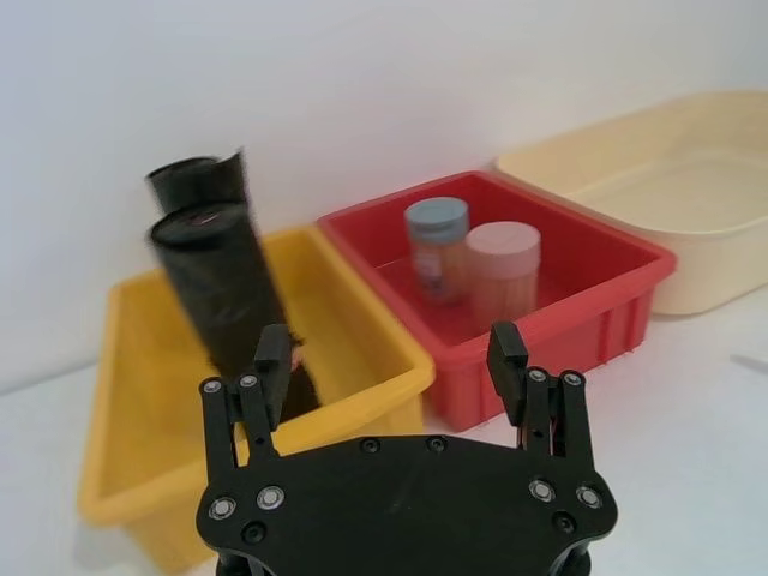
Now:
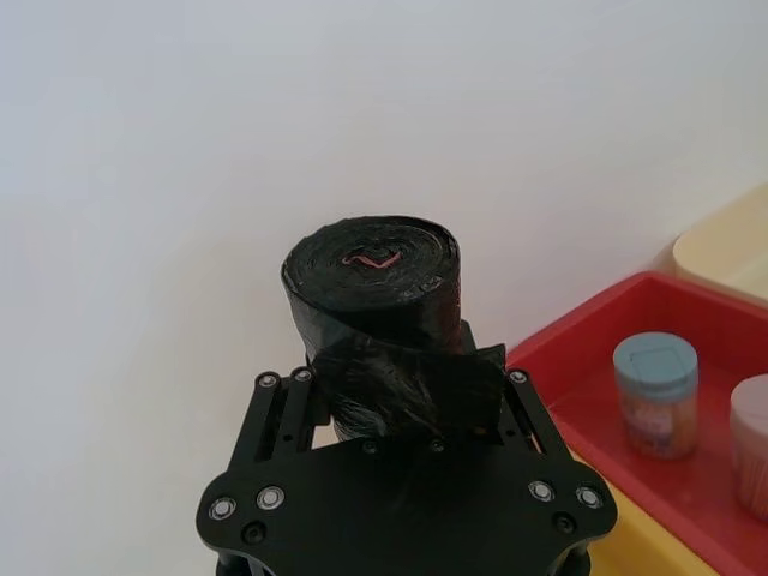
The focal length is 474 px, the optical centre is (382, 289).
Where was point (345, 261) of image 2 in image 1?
moved
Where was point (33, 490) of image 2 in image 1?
out of view
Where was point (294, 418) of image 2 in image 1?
on the gripper
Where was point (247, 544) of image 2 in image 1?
on the gripper
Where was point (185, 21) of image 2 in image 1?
out of view
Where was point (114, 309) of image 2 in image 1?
out of view
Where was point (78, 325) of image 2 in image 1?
out of view
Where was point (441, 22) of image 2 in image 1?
out of view
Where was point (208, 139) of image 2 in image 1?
out of view
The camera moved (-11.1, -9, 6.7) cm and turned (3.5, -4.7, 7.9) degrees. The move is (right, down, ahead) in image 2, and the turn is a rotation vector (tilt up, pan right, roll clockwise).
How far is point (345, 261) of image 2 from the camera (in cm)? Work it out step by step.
In image 1: it moved, so can't triangulate
Depth ≈ 13.8 cm
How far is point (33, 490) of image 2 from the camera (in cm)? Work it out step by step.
In image 1: out of view, so can't triangulate
Depth ≈ 26.9 cm
